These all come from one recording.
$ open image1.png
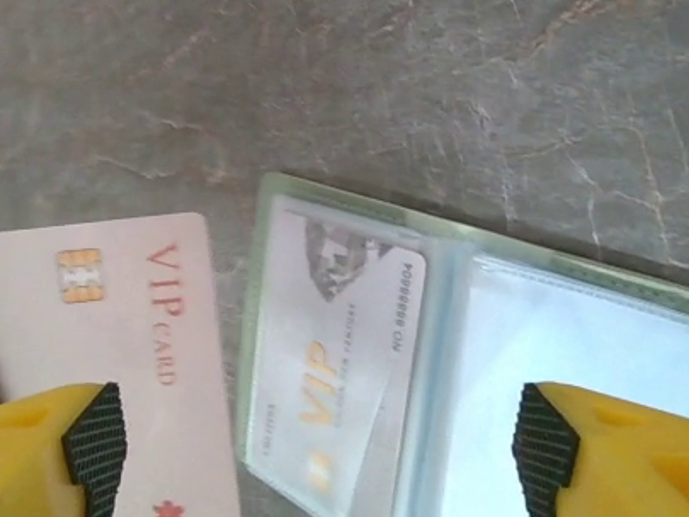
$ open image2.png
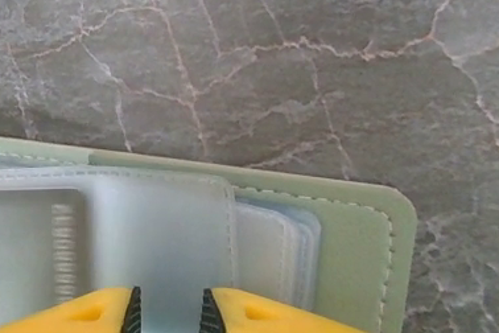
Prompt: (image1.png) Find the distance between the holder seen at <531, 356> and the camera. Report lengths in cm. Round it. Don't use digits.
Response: Sixteen centimetres

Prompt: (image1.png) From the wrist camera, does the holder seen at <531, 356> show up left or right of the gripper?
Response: Right

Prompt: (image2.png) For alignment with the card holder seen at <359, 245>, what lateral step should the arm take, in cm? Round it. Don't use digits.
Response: Three centimetres right

